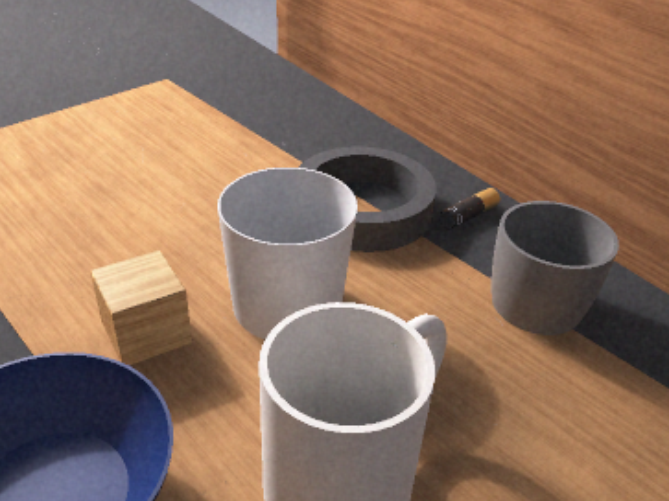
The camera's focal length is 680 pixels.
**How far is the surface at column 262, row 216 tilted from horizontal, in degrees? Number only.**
86

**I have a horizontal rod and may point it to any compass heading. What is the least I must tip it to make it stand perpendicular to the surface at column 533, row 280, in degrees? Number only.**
2

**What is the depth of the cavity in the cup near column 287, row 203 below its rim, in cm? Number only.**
7

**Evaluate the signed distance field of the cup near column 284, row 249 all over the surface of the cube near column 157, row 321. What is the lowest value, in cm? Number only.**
3

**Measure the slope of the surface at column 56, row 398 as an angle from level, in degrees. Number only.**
51

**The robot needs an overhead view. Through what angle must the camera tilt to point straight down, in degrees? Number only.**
52

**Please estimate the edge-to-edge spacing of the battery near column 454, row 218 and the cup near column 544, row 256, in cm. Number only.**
6

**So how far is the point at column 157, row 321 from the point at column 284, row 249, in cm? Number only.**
8

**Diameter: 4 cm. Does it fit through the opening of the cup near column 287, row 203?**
Yep.

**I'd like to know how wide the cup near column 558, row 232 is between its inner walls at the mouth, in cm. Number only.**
6

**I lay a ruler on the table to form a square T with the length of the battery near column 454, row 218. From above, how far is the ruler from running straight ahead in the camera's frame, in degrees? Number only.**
40

